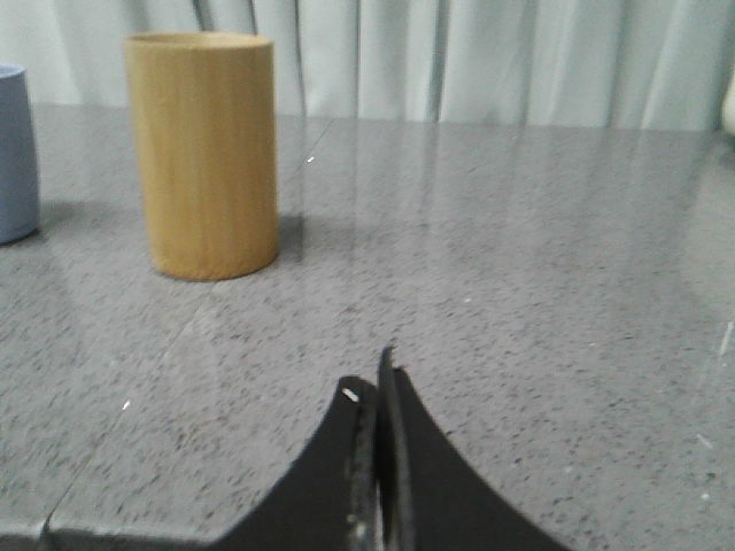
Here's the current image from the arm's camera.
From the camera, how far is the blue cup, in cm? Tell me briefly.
36.2cm.
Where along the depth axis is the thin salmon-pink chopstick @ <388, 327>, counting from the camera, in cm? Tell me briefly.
I can't spot any thin salmon-pink chopstick.
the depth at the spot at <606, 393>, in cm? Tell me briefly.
That's 25.2cm.
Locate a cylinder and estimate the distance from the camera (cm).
<202, 154>, 30.5cm
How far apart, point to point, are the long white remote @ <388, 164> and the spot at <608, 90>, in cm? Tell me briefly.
There isn't a long white remote in this view.
